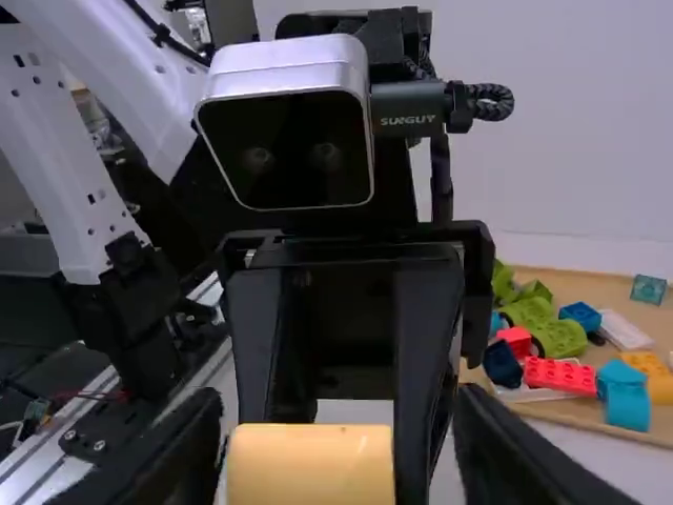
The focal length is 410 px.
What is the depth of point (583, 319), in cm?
47.4
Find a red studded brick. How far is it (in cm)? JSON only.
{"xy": [558, 375], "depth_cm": 41.1}
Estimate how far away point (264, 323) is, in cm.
12.3
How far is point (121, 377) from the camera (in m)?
0.418
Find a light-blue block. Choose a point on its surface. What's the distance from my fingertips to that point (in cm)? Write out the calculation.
Where the fingertips would meet: at (340, 408), depth ≈ 9.5 cm
Light-blue block: at (628, 407), depth ≈ 37.0 cm
Ahead = object depth − fingertip depth = 37.0 − 9.5 = 27.5 cm
Right of the fingertips ≈ 26.3 cm
Down from the fingertips ≈ 10.1 cm
Straight-line distance = √(ahead² + right² + down²) = √(27.5² + 26.3² + 10.1²) = 39.4 cm
